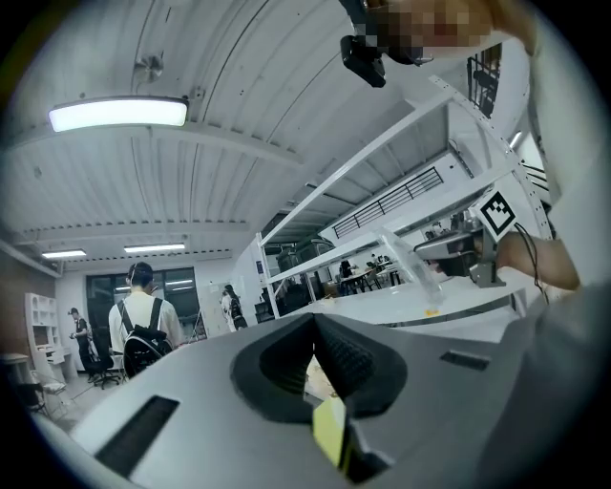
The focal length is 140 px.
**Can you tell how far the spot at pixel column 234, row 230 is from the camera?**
roughly 9.4 ft

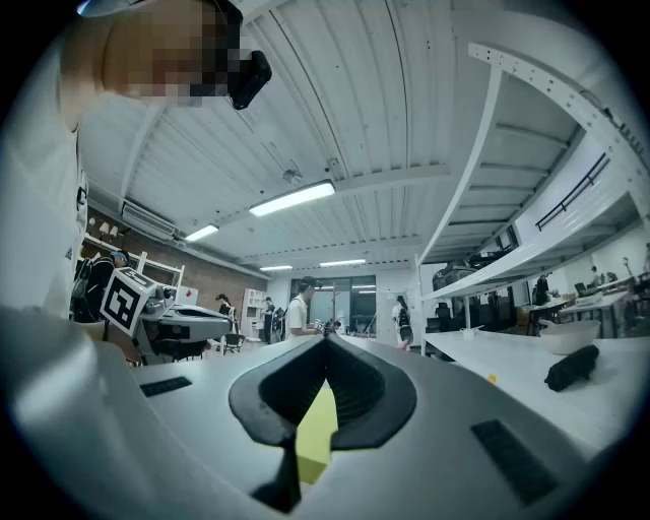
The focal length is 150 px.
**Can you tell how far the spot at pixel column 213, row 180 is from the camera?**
roughly 5.9 ft

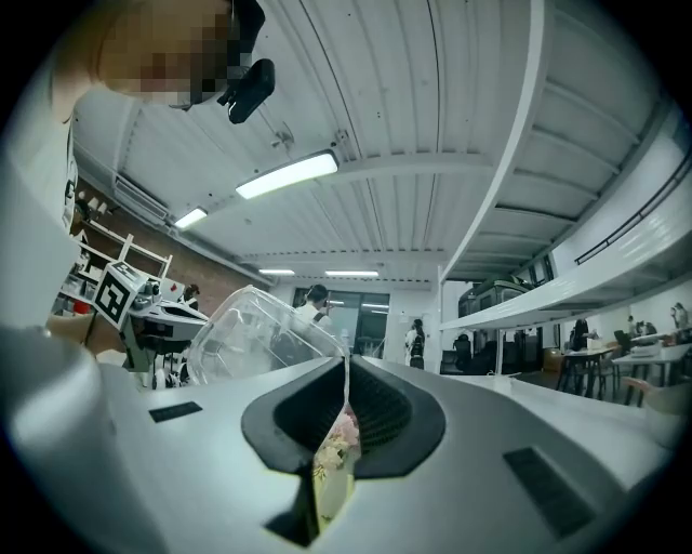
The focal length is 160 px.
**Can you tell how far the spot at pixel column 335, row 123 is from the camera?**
roughly 3.7 ft

